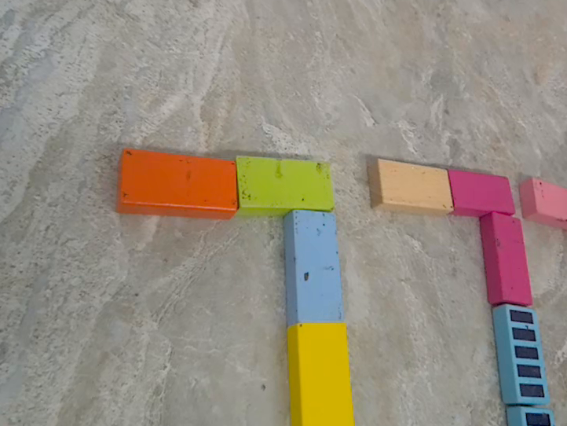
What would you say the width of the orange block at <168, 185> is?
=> About 30 mm
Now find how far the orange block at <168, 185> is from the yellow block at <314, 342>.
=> About 111 mm
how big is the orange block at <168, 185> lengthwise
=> About 60 mm
